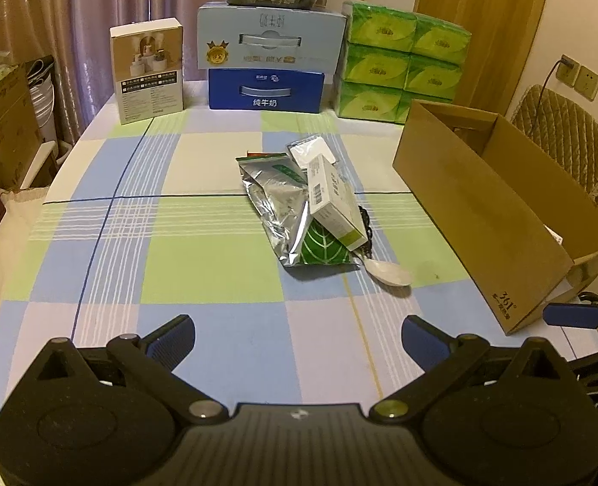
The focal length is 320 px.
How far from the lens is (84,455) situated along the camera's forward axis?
1.48 inches

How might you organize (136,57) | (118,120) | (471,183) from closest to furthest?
(471,183), (136,57), (118,120)

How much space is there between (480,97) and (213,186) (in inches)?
36.94

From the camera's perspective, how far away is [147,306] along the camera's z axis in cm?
28.3

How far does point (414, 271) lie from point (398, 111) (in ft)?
1.35

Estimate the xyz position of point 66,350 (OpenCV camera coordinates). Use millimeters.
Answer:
(-70, 32, 73)

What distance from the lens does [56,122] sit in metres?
1.19

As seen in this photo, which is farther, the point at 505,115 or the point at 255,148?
the point at 505,115

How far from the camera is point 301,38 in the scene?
495 mm

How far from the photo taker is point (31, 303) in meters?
0.25

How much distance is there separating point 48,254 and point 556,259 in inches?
22.05

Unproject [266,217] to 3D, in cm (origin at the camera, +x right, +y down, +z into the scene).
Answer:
(-4.0, -3.1, 38.4)

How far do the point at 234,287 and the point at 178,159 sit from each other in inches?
10.04

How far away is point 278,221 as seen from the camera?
1.228 feet

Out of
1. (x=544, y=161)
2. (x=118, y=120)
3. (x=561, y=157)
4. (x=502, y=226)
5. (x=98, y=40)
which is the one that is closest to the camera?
(x=502, y=226)

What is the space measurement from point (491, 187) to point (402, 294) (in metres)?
0.16

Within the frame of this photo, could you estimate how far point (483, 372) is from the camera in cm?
7.5

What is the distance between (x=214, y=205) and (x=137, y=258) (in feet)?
0.40

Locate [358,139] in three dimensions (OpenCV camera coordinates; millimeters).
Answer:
(111, -194, 566)

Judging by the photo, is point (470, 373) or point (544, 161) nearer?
point (470, 373)

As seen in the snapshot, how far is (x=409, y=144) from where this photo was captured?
0.45 m

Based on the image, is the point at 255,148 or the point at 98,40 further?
the point at 98,40

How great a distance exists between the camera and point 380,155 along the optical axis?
21.08 inches
